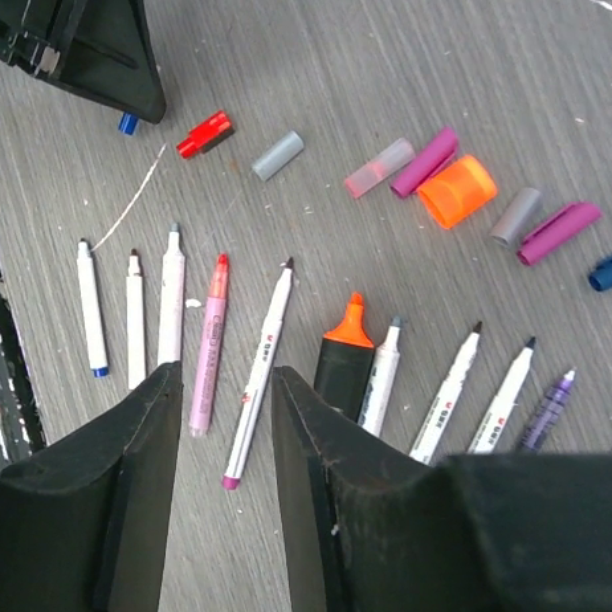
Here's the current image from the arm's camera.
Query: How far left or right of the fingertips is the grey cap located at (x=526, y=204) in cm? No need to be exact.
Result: right: 15 cm
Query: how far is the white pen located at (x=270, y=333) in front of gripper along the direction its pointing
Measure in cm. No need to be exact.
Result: approx. 10 cm
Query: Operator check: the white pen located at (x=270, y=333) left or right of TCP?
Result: right
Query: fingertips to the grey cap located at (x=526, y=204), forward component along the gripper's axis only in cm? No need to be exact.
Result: approx. 13 cm
